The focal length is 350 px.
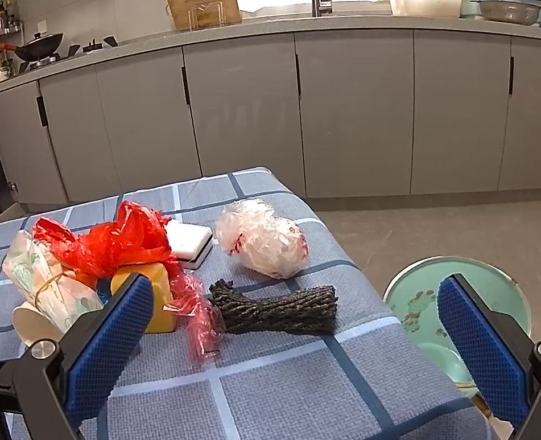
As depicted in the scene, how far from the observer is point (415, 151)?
4.113ft

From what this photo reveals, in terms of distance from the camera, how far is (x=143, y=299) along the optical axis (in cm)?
10.9

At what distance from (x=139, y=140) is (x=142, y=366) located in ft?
4.25

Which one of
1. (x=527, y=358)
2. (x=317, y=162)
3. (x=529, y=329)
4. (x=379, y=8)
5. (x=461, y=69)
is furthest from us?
(x=379, y=8)

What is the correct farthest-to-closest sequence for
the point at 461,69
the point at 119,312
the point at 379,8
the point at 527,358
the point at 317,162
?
1. the point at 379,8
2. the point at 317,162
3. the point at 461,69
4. the point at 119,312
5. the point at 527,358

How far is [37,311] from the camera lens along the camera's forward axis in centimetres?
27.0

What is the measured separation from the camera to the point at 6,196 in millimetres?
1707

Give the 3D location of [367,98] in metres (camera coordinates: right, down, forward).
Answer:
(0.351, -0.436, 1.180)

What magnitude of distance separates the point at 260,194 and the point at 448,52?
97.0 cm

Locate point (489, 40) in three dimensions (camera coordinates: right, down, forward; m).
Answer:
(0.799, -0.638, 0.973)

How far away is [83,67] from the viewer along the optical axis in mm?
1273

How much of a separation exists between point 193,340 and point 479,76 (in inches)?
50.70

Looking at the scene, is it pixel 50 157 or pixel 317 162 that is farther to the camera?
pixel 50 157

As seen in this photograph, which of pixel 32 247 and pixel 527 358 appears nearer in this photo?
pixel 527 358

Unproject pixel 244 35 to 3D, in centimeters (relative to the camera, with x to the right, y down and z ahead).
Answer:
(-10.1, -64.8, 112.2)

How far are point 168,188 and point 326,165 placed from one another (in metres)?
0.84

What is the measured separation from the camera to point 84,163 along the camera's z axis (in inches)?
59.93

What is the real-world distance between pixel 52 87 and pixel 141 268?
5.018 ft

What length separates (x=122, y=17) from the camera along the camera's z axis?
164.9cm

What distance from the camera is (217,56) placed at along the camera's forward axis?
46.52 inches

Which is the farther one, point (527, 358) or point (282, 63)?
point (282, 63)

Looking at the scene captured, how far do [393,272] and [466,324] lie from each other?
42.44 inches

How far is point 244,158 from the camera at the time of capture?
1381 millimetres
